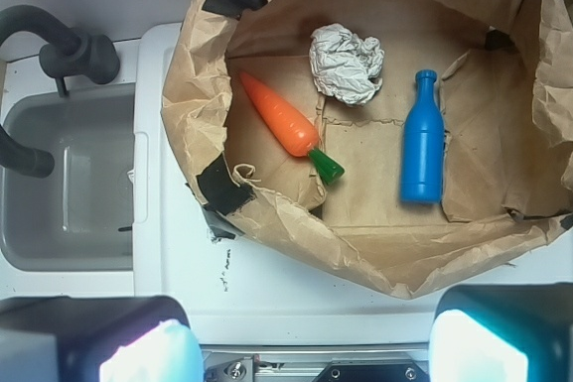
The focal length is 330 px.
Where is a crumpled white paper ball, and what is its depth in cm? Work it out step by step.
Position in the image: (345, 61)
Endpoints: (343, 102), (348, 29)
Span in the image = sqrt((348 - 343)^2 + (102 - 29)^2) = 73 px
Real span: about 5.7 cm
Distance = focal length * real span / span in the image = 330 * 5.7 / 73 = 25.8 cm
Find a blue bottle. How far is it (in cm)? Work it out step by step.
Position in the image: (423, 142)
Endpoints: (420, 202), (427, 69)
Span in the image = sqrt((427 - 420)^2 + (202 - 69)^2) = 133 px
Real span: about 10.9 cm
Distance = focal length * real span / span in the image = 330 * 10.9 / 133 = 27.0 cm
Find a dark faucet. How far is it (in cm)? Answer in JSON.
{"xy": [70, 53], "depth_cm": 27.8}
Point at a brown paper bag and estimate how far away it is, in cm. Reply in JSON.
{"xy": [199, 87], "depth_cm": 18.8}
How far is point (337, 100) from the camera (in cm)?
28.7
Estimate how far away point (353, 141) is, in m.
0.28
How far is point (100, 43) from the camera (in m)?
0.29
